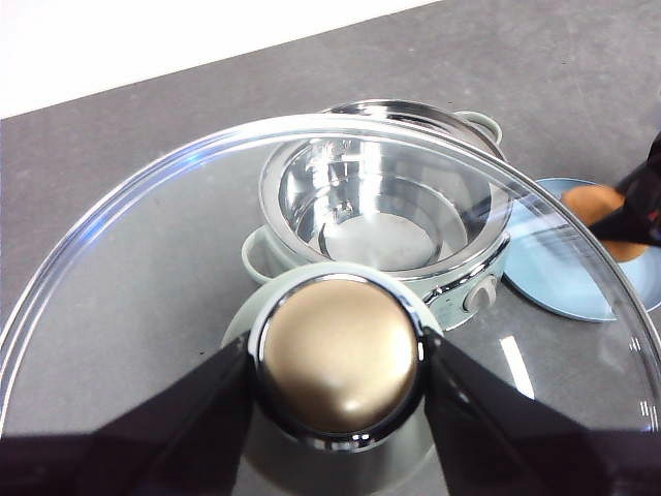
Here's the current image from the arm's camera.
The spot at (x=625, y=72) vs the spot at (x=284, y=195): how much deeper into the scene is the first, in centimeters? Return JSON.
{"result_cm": 32.2}
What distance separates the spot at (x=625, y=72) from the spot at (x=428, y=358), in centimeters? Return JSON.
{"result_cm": 83.3}
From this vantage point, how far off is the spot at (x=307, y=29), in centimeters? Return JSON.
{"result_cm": 86.5}
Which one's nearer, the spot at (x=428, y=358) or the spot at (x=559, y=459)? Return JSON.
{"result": "spot at (x=559, y=459)"}
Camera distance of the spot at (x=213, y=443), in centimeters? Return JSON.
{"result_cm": 9.3}
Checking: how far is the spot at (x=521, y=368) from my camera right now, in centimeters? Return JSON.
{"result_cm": 46.1}
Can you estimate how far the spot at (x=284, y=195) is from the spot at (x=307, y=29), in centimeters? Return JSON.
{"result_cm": 56.0}
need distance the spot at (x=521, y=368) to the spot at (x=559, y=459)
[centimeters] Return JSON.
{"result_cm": 43.6}
